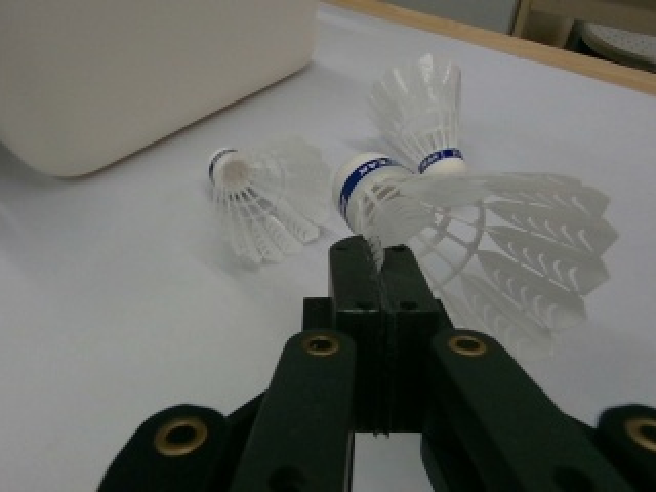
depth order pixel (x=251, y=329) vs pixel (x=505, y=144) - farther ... pixel (x=505, y=144)
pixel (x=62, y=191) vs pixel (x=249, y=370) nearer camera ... pixel (x=249, y=370)
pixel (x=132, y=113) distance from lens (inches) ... 10.8
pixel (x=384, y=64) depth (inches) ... 15.3
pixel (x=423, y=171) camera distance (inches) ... 10.0
